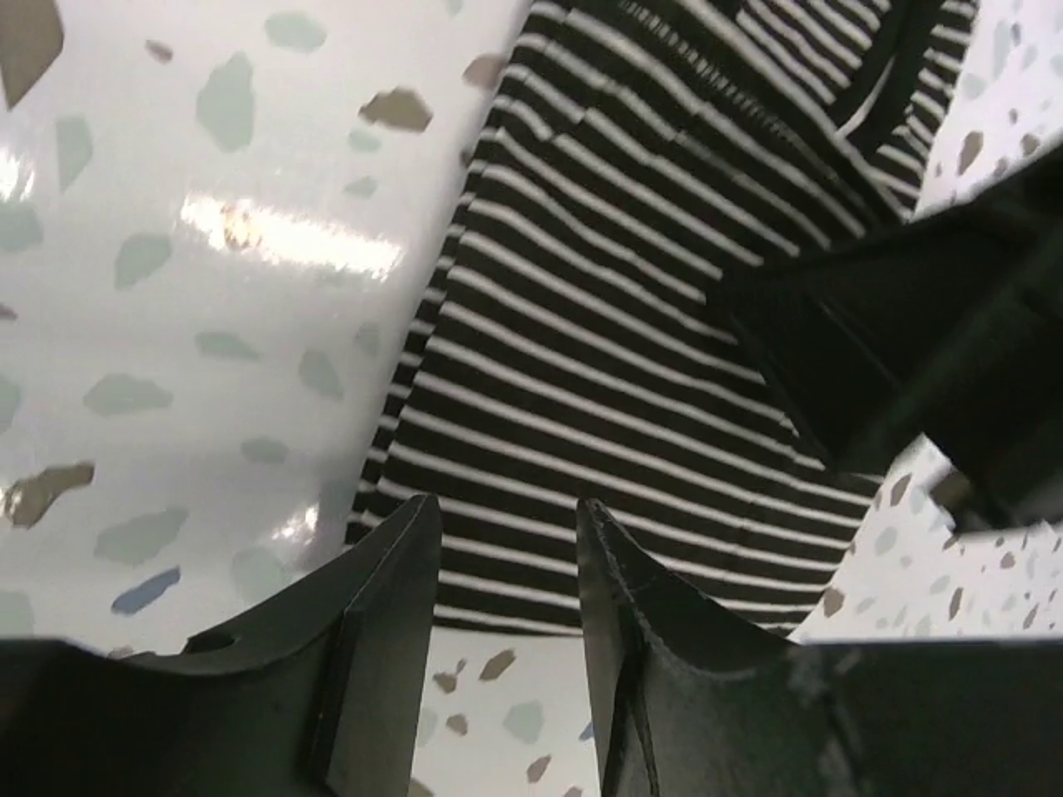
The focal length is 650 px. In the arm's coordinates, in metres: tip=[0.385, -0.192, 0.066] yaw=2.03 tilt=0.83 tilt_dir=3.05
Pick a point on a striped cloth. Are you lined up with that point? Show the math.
Striped cloth: pixel (661, 150)
Going straight down, the gripper lands at: (434, 466)
Error right in the image: about 0.074 m
Error up in the image: about 0.094 m
Image right, in the arm's axes = (cos(yaw), sin(yaw)) = (cos(2.03), sin(2.03)) = (-0.443, 0.896)
Image up, in the arm's axes = (-sin(yaw), cos(yaw)) = (-0.896, -0.443)
Move = error right * image right + error up * image up = 0.074 * (-0.443, 0.896) + 0.094 * (-0.896, -0.443) = (-0.117, 0.025) m
Goal = tip + move = (0.385, -0.192) + (-0.117, 0.025) = (0.268, -0.167) m
Length of the move = sqrt((-0.117)^2 + 0.025^2) = 0.120 m
Lined up (within 0.02 m)? 0.120 >= 0.02, so no
